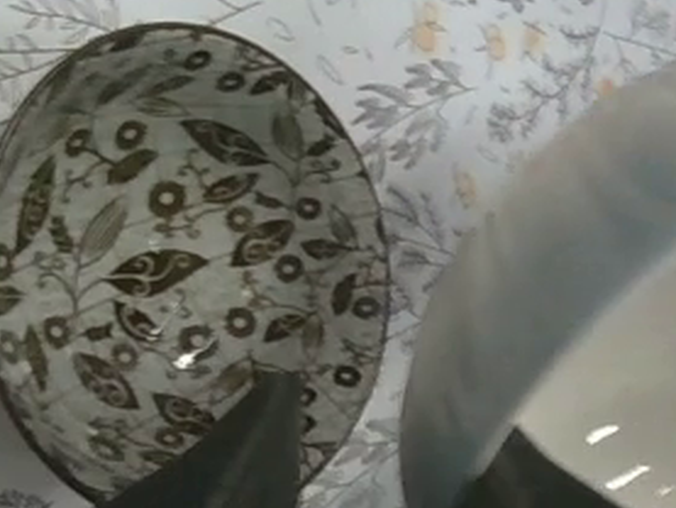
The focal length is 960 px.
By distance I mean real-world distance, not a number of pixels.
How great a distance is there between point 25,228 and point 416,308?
6.36 inches

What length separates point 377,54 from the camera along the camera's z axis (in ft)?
1.162

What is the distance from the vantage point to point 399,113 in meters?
0.361

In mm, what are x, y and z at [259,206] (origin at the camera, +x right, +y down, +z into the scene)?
(-22, -13, 275)

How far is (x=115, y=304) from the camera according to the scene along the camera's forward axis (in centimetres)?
26.1

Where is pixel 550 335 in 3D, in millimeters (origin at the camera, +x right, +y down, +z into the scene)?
(22, 9, 99)

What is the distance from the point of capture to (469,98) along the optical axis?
39.2cm

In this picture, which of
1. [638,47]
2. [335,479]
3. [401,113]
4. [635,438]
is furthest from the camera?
[638,47]

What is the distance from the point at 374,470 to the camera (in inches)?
13.25

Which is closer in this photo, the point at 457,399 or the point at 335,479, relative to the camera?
the point at 457,399

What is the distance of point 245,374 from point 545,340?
0.179m

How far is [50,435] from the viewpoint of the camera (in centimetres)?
21.3

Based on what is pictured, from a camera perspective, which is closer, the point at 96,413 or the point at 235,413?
the point at 235,413

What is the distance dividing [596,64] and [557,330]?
0.394m

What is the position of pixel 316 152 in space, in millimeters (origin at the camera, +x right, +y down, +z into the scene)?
(-6, -27, 261)

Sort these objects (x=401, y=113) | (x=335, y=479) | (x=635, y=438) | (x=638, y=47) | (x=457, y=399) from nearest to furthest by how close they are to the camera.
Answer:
(x=457, y=399) → (x=635, y=438) → (x=335, y=479) → (x=401, y=113) → (x=638, y=47)

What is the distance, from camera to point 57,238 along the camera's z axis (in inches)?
9.76

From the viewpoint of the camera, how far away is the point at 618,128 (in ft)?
0.359

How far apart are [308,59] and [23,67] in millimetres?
104

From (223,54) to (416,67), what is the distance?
0.147 m

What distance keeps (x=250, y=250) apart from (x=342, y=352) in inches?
1.64

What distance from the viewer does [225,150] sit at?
267mm
